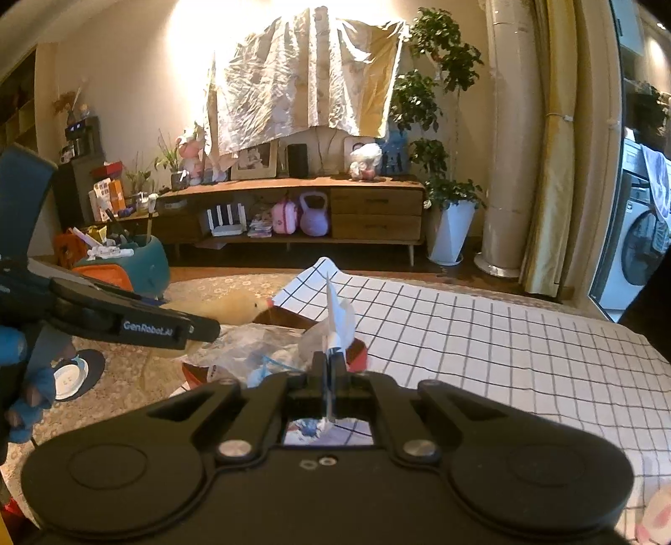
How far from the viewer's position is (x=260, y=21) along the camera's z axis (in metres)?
1.387

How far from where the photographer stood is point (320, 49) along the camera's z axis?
1.430 meters

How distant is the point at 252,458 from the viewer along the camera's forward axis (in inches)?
2.08

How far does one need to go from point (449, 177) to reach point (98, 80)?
293.5 centimetres

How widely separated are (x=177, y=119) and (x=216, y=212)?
2.594 feet

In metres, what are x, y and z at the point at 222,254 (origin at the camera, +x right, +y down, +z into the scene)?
(-0.740, -0.215, 2.060)

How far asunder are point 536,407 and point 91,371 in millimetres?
715

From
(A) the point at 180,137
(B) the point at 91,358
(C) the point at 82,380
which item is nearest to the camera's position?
(C) the point at 82,380

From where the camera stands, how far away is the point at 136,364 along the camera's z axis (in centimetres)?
44.9

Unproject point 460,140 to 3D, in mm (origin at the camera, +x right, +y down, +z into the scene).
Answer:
(760, -845, 1557)

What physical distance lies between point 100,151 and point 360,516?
9.992 ft

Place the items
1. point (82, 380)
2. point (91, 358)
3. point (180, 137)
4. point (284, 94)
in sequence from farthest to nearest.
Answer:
point (180, 137) → point (284, 94) → point (91, 358) → point (82, 380)

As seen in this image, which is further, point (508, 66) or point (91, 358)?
point (508, 66)

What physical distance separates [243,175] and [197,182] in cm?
34.3

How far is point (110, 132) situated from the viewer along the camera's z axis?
1914 millimetres

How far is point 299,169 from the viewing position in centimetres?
186.6

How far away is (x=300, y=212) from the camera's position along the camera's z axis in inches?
70.40

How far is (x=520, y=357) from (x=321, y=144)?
1.781m

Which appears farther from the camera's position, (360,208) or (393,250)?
(393,250)

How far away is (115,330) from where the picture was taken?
0.425 ft

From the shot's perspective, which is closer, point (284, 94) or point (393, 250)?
point (284, 94)

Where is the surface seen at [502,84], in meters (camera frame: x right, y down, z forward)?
(0.898, -1.046, 1.189)

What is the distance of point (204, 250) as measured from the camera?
2.112m
